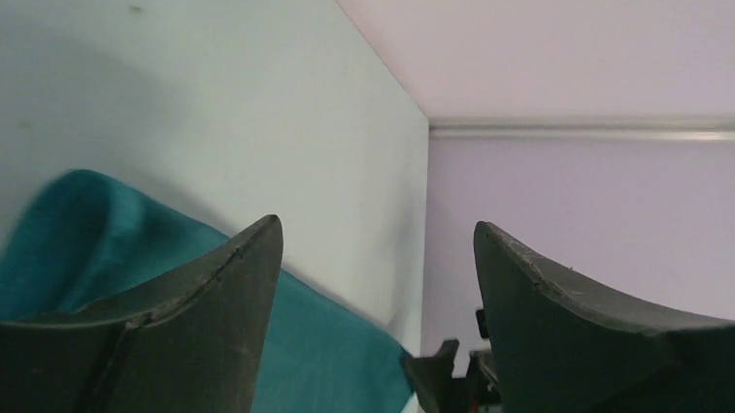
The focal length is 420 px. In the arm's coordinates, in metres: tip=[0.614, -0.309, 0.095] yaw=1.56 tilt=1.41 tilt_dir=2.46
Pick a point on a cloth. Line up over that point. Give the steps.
Cloth: pixel (328, 355)
Going straight down, the gripper lands at: (209, 227)
Offset right in the picture ≈ 0.138 m
Offset up in the picture ≈ -0.108 m
Picture right, in the arm's axes = (cos(yaw), sin(yaw)) = (cos(1.56), sin(1.56)) = (0.011, 1.000)
Picture up, in the arm's axes = (-sin(yaw), cos(yaw)) = (-1.000, 0.011)
Move = offset right × picture right + offset up × picture up = 0.138 × (0.011, 1.000) + (-0.108) × (-1.000, 0.011) = (0.110, 0.137) m
Target = tip + move = (0.614, -0.309) + (0.110, 0.137) = (0.724, -0.172) m
Length of the move = √(0.110² + 0.137²) = 0.176 m
Lined up before moving (within 0.02 m)? 0.176 ≥ 0.02, so no
